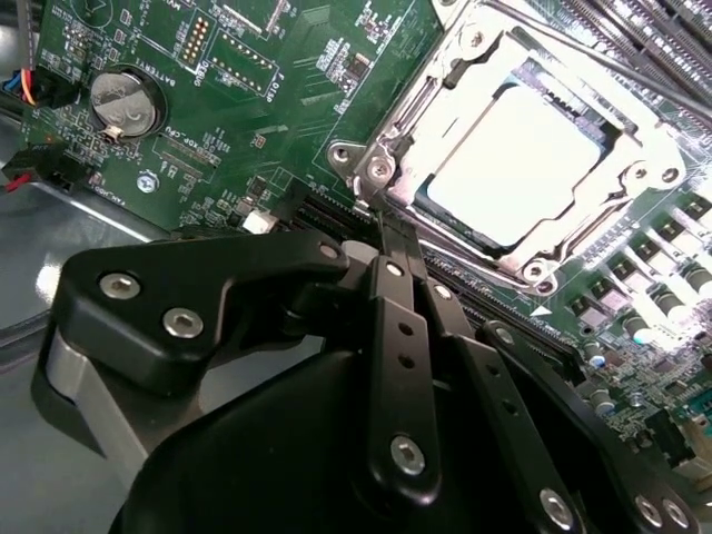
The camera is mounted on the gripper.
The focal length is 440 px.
> Of the two, the cpu located at 517,168 and the point at 676,353, which one is farther back? Reply in plain English. (Use 'skip' if it's out of view.)
The point at 676,353 lies farther out.
